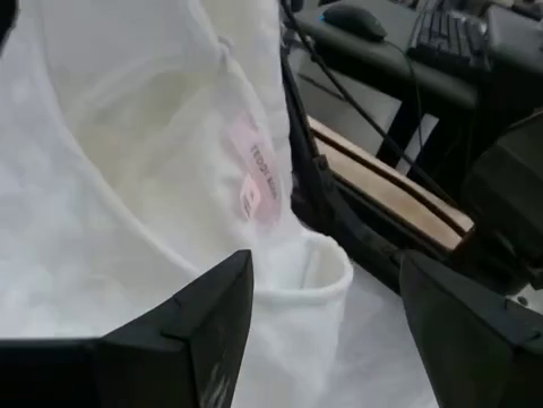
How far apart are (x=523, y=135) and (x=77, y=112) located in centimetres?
25.3

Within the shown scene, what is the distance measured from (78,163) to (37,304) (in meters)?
0.062

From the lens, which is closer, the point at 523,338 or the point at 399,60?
the point at 523,338

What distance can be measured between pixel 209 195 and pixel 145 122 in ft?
0.137

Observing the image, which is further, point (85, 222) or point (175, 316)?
point (85, 222)

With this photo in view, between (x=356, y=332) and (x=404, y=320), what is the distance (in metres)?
0.052

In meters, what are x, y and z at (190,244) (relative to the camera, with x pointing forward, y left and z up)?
(0.162, 0.035, -0.018)

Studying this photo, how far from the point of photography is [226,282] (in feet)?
0.265

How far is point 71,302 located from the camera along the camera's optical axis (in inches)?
6.11

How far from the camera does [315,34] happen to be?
603 mm

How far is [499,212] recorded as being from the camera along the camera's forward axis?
0.240 metres

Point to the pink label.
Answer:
(256,186)

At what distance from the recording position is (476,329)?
0.065 m

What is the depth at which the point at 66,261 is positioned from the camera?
153mm

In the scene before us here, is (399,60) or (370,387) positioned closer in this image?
(370,387)

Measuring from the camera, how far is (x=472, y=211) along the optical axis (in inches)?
10.31

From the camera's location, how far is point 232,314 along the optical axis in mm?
81

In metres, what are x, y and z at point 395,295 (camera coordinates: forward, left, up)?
(0.335, -0.116, -0.085)
